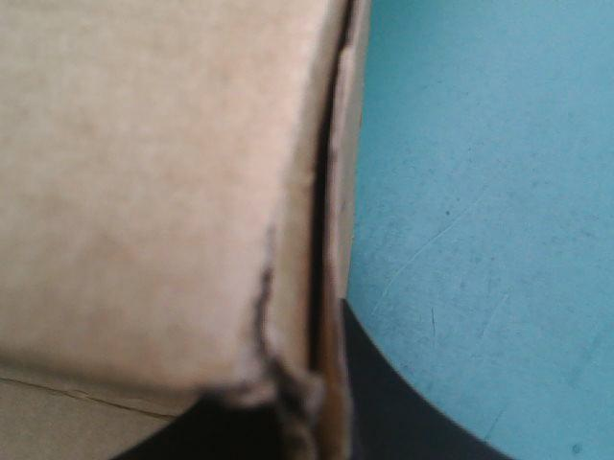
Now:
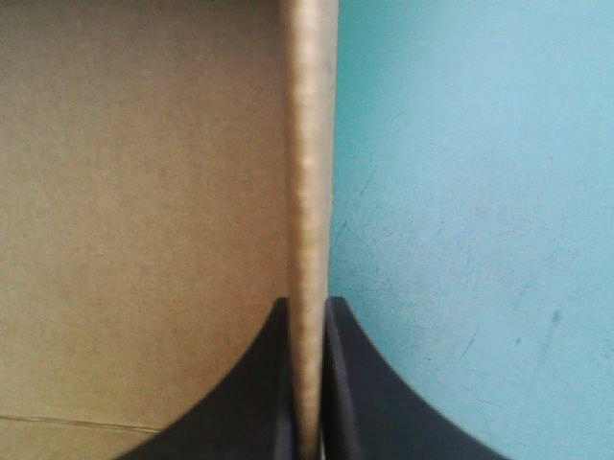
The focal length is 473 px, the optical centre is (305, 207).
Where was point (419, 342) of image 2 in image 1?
hidden
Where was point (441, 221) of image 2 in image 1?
[447, 212]
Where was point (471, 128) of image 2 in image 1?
[511, 64]
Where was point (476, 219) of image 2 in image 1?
[509, 214]
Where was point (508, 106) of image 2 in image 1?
[575, 34]
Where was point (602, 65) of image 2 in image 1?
out of view
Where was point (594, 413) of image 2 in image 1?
out of view
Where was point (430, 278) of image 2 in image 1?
[418, 310]
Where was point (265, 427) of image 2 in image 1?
on the gripper
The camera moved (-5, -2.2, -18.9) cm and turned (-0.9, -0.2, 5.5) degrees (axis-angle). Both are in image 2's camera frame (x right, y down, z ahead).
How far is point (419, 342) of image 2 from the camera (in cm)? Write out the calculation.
In image 1: hidden, so can't triangulate
Estimated depth: about 40.4 cm
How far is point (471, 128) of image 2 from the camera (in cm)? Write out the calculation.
In image 1: (511, 64)
Lens distortion: small
Without the rotation = (511, 64) rotated by (0.9, 0.2, -5.5) degrees = (499, 36)
Shift in y = 36 - 128 = -92 px
Pixels from centre = 36 - 207 = -171 px
Depth = (focal length * move down - pixels from centre * move ahead) / shift = (473 * (-2.2) - (-171) * (-18.9)) / (-92) = (-1040.6 - 3231.9) / (-92) = -4272.5 / (-92) = 46.4 cm
